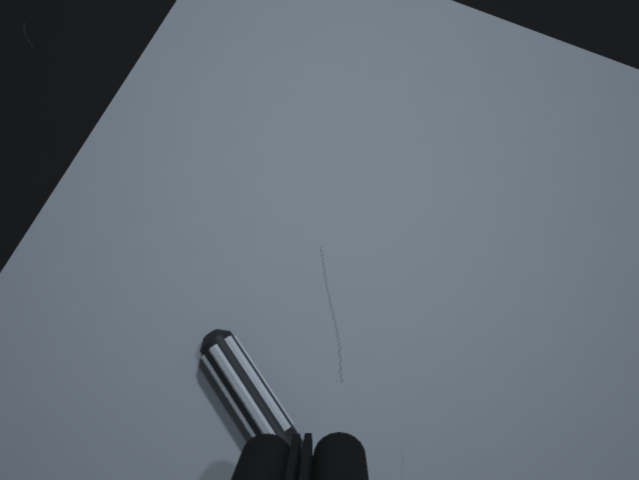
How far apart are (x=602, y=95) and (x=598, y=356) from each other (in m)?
0.131

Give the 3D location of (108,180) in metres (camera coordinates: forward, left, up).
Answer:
(0.199, 0.079, 0.022)

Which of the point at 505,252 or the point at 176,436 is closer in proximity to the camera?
the point at 176,436

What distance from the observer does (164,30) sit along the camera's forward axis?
0.759 ft

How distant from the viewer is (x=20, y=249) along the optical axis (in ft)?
0.601

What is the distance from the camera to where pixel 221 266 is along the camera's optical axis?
0.629ft

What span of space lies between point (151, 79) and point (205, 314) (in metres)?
0.104

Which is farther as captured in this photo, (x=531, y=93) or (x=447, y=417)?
(x=531, y=93)

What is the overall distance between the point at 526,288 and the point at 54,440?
0.174m

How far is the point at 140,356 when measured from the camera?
17.5 cm

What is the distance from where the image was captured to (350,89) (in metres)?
0.234

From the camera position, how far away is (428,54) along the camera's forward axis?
25.0 cm

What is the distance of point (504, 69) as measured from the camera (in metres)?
0.254

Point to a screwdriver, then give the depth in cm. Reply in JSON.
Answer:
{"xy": [246, 386], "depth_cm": 16.4}

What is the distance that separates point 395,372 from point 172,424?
0.252ft

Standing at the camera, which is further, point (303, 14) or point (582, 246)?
point (303, 14)

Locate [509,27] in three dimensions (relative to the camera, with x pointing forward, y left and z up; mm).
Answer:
(266, -96, 107)

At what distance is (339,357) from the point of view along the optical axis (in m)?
0.185
